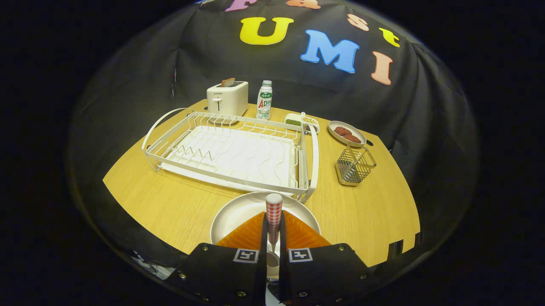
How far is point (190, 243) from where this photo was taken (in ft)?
0.573

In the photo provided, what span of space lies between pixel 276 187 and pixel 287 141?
10.07 inches

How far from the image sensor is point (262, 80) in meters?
0.718

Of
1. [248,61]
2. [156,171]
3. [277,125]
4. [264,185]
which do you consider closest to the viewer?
[264,185]

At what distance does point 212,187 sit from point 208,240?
0.142 meters

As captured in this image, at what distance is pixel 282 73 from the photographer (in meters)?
0.679

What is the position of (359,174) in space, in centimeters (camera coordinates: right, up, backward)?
(24.1, -5.1, -34.7)

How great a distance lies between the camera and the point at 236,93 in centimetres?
43.8

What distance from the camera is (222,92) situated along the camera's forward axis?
411 millimetres

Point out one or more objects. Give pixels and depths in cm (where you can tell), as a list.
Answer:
- white dish rack [230, 153]: 39.5 cm
- white plate [238, 212]: 24.5 cm
- cream toaster [227, 98]: 43.2 cm
- small bottle [264, 100]: 50.2 cm
- wire basket [354, 166]
- red-and-white checked handle [274, 212]: 10.6 cm

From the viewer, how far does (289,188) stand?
24.9 centimetres

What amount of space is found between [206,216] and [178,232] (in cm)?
7.8

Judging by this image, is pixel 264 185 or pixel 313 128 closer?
pixel 264 185

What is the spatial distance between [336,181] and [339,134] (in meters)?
0.310

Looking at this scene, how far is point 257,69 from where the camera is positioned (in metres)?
0.673

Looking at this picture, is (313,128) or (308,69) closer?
(313,128)

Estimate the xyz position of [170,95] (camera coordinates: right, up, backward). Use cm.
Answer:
(-79.4, 54.6, -71.9)

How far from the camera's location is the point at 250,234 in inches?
3.68
